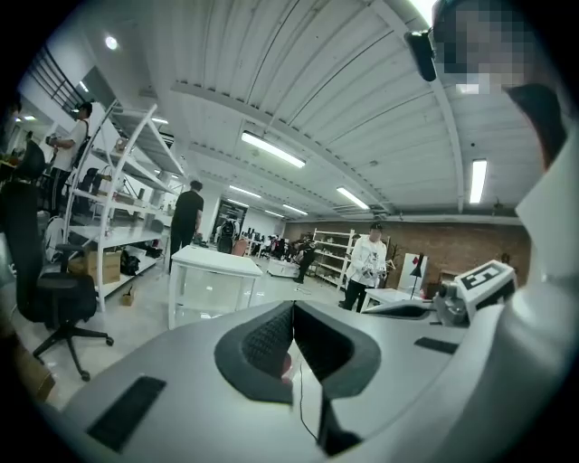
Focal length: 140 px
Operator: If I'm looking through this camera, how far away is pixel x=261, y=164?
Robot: Depth: 3.482 m.
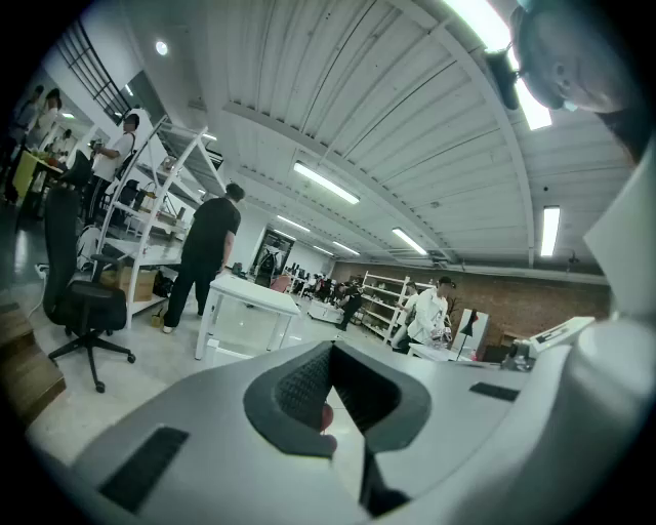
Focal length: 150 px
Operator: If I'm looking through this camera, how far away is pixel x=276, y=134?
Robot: Depth: 1.751 m.
